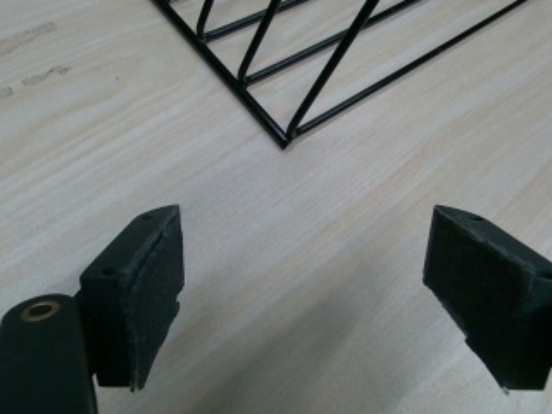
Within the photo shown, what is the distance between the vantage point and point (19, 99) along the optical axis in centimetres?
14.9

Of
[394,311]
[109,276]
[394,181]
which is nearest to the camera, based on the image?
[109,276]

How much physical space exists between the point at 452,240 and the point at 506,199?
0.283 feet

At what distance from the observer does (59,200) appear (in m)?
0.133

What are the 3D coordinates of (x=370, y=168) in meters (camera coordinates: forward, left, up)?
(0.153, -0.038, 0.016)

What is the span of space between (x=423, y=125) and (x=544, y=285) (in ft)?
0.372

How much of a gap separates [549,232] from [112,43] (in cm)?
20.1

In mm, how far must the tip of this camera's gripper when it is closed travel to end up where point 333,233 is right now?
29

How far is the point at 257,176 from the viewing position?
0.478 ft

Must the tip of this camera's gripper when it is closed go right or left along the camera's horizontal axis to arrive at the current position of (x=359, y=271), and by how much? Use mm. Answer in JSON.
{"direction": "right", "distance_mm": 21}

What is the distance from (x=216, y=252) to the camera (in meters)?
0.131

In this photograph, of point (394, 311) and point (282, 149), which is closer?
point (394, 311)

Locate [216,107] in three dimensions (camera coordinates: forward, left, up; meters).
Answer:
(0.157, 0.025, 0.042)

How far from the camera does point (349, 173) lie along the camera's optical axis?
0.151 m

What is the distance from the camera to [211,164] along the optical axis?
14.6 cm

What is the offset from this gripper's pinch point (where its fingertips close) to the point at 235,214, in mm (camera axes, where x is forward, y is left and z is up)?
(24, 24, 5)

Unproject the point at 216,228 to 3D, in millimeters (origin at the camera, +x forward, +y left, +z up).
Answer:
(135, 21, -8)

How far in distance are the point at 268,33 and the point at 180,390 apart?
156 mm

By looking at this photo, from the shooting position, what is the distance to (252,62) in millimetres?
170

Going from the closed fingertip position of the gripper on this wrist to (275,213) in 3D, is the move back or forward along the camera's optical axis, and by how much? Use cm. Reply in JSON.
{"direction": "forward", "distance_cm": 2.6}

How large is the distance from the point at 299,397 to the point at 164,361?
0.141 ft

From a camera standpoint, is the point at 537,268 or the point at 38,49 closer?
the point at 537,268

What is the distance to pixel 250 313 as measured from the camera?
124 millimetres

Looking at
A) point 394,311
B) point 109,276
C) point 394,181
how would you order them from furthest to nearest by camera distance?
point 394,181 → point 394,311 → point 109,276

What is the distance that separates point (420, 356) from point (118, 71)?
162mm

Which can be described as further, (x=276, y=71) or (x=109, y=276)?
(x=276, y=71)

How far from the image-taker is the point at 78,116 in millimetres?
148
